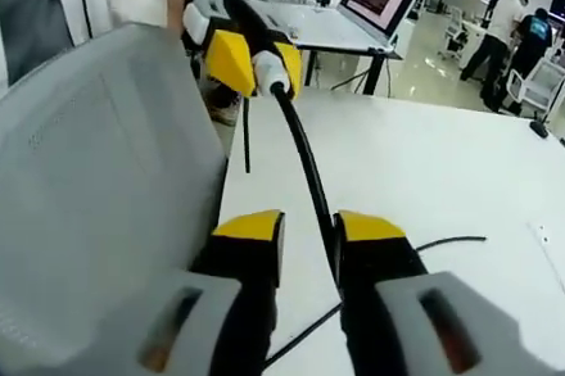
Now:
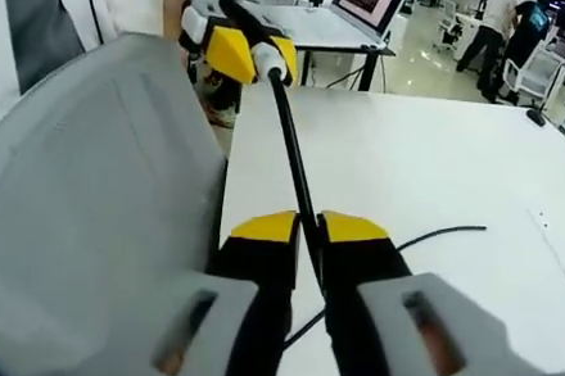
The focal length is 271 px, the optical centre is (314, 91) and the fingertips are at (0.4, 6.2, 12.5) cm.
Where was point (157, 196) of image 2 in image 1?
[152, 193]
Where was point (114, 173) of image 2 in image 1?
[109, 168]
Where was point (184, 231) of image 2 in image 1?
[181, 230]
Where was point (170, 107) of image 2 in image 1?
[171, 100]
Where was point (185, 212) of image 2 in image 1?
[183, 211]
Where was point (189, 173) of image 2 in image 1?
[188, 171]
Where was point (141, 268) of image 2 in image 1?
[133, 267]
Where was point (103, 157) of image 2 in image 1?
[98, 149]
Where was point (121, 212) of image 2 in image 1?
[114, 208]
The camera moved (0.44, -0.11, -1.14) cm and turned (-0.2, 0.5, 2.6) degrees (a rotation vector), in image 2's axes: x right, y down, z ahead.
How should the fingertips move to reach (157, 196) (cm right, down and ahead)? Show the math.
Same point in image 1: (152, 193)
Lens distortion: too large to triangulate
Estimated depth ~ 24.9 cm
Right of the camera ~ -17.5 cm
Down from the camera ~ 11.8 cm
Offset = (right, down, depth) - fingertips = (-17.5, 11.8, 24.9) - (0.4, 6.2, 12.5) = (-17.9, 5.6, 12.4) cm
Between the fingers? no
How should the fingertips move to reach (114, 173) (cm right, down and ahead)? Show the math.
Same point in image 1: (109, 168)
Lens distortion: too large to triangulate
Estimated depth ~ 20.0 cm
Right of the camera ~ -19.2 cm
Down from the camera ~ 7.9 cm
Offset = (right, down, depth) - fingertips = (-19.2, 7.9, 20.0) - (0.4, 6.2, 12.5) = (-19.6, 1.7, 7.5) cm
Between the fingers? no
